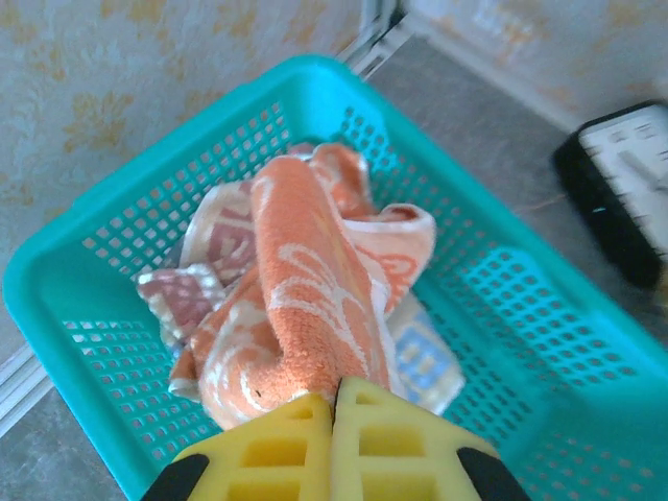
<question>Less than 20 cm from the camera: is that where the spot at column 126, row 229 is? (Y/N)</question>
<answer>N</answer>
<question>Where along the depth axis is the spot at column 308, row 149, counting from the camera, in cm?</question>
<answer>The spot at column 308, row 149 sits about 33 cm away.</answer>
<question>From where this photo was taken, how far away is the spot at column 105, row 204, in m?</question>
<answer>It's roughly 0.26 m from the lens.</answer>
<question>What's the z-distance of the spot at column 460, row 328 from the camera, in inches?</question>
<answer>That's 13 in.</answer>
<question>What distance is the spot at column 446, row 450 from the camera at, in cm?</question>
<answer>The camera is 6 cm from the spot at column 446, row 450.</answer>
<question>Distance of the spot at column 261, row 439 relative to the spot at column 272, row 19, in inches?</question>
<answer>It's about 15 in.</answer>
